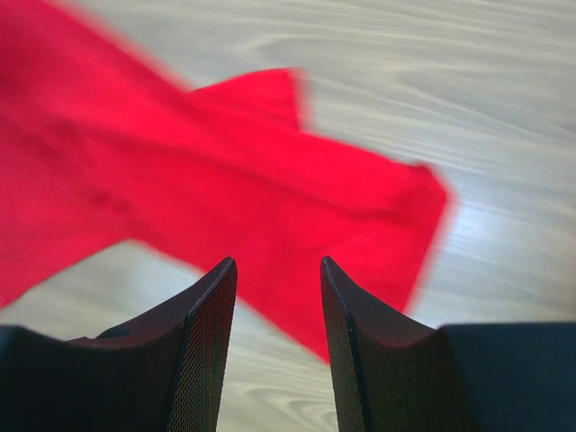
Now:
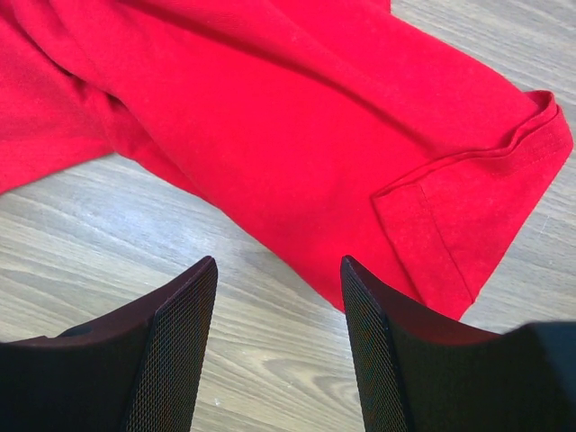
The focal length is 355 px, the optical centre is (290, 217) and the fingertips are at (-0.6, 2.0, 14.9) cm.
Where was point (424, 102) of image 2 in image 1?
[332, 182]
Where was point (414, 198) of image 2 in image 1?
[341, 249]
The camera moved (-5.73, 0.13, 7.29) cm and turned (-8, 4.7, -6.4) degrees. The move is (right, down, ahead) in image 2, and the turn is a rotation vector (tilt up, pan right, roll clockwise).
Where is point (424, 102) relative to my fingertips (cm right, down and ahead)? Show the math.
In image 1: (332, 182)
Lens distortion: small
Without the rotation = (332, 182) rotated by (8, -4.7, 6.4) degrees = (310, 135)
Shift in x = 310 - 424 = -114 px
Pixels from centre = 310 - 290 = 20 px
Depth = (focal length × move right - pixels from centre × move ahead) / shift = (355 × (-5.73) - 20 × 7.29) / (-114) = (-2034.15 - 145.8) / (-114) = -2179.95 / (-114) = 19.1 cm
Right of the camera = (x - centre x) × depth / focal length = (424 - 290) × 19.1 / 355 = 7.2 cm
Down from the camera = (y - centre y) × depth / focal length = (102 - 217) × 19.1 / 355 = -6.2 cm
From the fingertips = (right, down, depth) - fingertips = (7.2, -6.2, 19.1) - (-0.6, 2.0, 14.9) = (7.8, -8.2, 4.2) cm
Between the fingers? no
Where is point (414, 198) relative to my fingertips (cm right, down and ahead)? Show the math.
In image 1: (341, 249)
Lens distortion: small
Without the rotation = (341, 249) rotated by (8, -4.7, 6.4) degrees = (310, 203)
Shift in x = 310 - 414 = -104 px
Pixels from centre = 310 - 290 = 20 px
Depth = (focal length × move right - pixels from centre × move ahead) / shift = (355 × (-5.73) - 20 × 7.29) / (-104) = (-2034.15 - 145.8) / (-104) = -2179.95 / (-104) = 21.0 cm
Right of the camera = (x - centre x) × depth / focal length = (414 - 290) × 21.0 / 355 = 7.3 cm
Down from the camera = (y - centre y) × depth / focal length = (198 - 217) × 21.0 / 355 = -1.1 cm
From the fingertips = (right, down, depth) - fingertips = (7.3, -1.1, 21.0) - (-0.6, 2.0, 14.9) = (7.9, -3.1, 6.1) cm
Between the fingers? no
